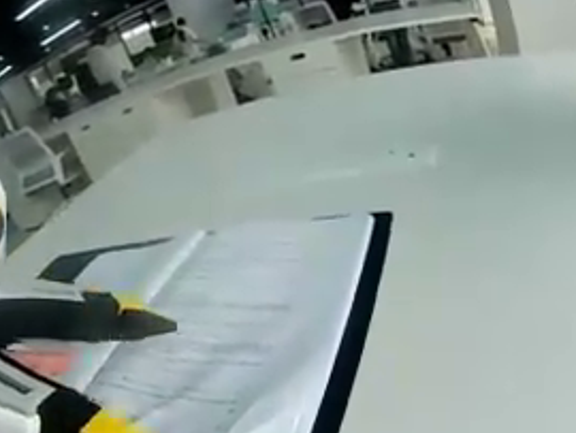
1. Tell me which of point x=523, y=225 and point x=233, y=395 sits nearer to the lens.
point x=233, y=395
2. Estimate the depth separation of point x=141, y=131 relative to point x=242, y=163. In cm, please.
200
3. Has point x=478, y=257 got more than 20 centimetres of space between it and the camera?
yes
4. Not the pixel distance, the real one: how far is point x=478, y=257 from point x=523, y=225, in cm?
6
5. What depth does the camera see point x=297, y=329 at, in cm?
30
